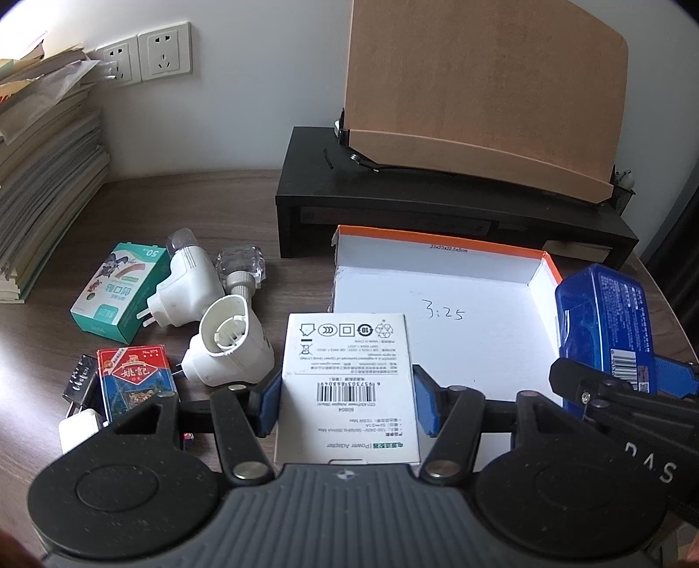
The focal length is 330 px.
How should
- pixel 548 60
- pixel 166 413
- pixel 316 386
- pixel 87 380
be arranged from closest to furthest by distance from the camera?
pixel 166 413
pixel 316 386
pixel 87 380
pixel 548 60

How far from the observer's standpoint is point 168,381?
0.215 metres

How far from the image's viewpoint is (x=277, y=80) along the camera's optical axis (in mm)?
375

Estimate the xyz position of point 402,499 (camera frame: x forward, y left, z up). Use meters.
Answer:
(0.052, -0.010, -0.037)

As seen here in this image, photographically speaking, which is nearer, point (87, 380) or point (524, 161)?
point (87, 380)

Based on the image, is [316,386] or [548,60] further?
[548,60]

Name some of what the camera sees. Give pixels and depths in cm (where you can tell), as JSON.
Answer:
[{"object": "plug adapters", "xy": [227, 345]}, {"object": "tray", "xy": [441, 258], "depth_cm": 32.2}, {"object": "monitor riser", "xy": [437, 210], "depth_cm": 30.5}]

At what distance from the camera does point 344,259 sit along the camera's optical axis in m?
0.326

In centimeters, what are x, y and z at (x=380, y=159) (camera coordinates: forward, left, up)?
(31.7, -3.4, 14.4)

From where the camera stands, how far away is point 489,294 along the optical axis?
32.4cm

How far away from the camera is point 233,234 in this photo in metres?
0.359

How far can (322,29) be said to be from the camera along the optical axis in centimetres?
32.4

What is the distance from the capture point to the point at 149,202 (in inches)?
15.68

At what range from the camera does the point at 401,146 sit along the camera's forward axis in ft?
1.015

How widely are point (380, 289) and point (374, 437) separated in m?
0.207

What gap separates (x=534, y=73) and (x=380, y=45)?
18.6 cm

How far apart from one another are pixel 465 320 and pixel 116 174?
597 mm

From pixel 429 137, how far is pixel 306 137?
157mm
